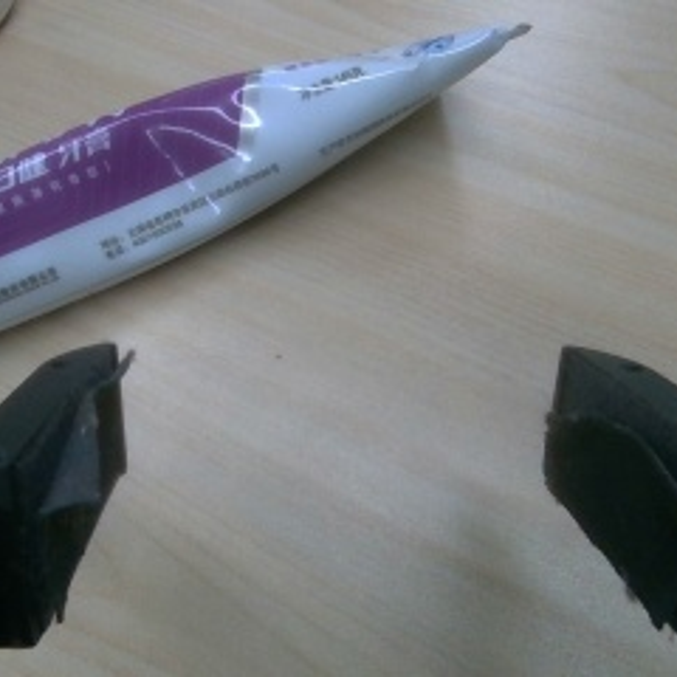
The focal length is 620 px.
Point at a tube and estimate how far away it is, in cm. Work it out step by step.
Location: (119, 193)
Opposite edges: (76, 128), (137, 271)
Size in pixels = sqrt((137 - 76)^2 + (271 - 128)^2) = 155 px
True size: about 3.6 cm
Distance from the camera = focal length * true size / size in pixels = 620 * 3.6 / 155 = 14.4 cm
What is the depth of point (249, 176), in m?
0.147
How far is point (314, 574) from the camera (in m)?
0.121
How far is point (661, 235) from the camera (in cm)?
15.6
